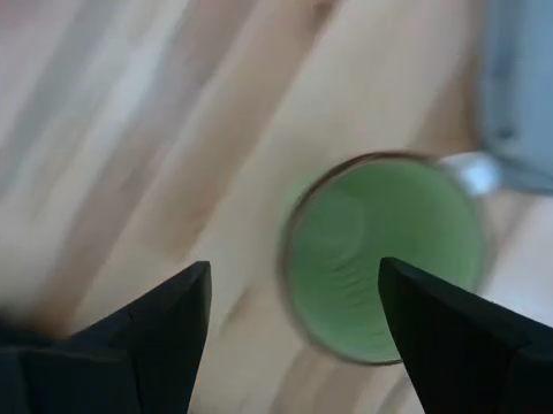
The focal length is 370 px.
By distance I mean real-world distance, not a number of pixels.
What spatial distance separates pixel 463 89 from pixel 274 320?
201mm

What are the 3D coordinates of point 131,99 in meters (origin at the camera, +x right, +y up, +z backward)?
(-0.089, 0.066, -0.225)

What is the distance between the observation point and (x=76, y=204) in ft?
0.74

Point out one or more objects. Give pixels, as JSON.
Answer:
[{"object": "green mug", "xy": [388, 253]}]

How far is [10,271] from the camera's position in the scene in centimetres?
22.6

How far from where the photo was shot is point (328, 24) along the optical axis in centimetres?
23.7

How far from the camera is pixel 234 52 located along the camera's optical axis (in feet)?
0.76

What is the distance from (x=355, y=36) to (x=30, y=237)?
24.1 centimetres

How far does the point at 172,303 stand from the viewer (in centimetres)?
7.4

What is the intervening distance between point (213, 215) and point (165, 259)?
0.04 metres

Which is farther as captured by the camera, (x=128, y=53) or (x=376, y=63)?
(x=376, y=63)

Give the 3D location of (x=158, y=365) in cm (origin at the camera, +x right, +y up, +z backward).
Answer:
(-2.1, -2.8, -6.5)

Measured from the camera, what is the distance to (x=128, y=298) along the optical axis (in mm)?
238

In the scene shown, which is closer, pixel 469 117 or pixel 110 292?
pixel 110 292

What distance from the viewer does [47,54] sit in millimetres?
215

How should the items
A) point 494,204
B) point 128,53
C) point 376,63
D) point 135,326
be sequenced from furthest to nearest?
point 494,204 → point 376,63 → point 128,53 → point 135,326

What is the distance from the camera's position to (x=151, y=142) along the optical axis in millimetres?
229
